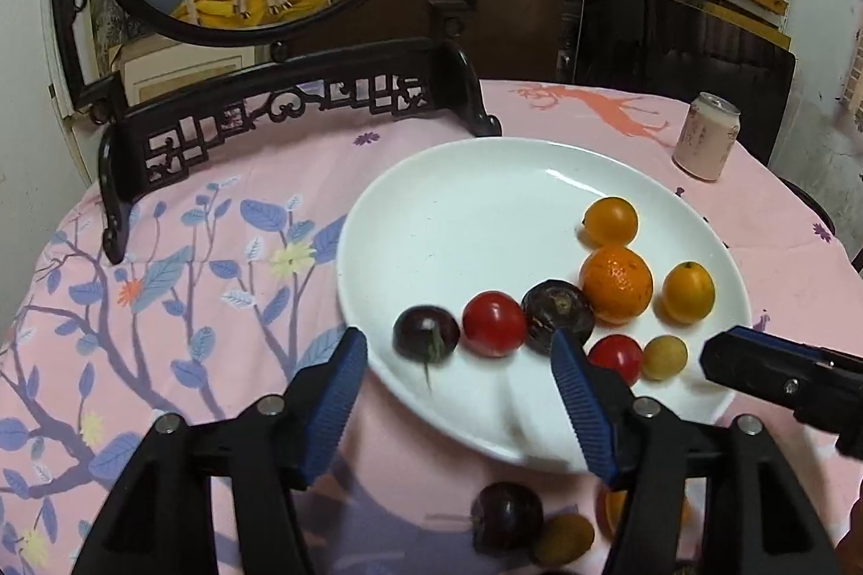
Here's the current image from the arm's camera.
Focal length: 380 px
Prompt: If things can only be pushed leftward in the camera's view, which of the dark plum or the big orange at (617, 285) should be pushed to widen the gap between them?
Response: the dark plum

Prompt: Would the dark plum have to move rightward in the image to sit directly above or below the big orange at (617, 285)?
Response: yes

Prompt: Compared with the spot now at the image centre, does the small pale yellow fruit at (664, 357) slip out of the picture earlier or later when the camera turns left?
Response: earlier

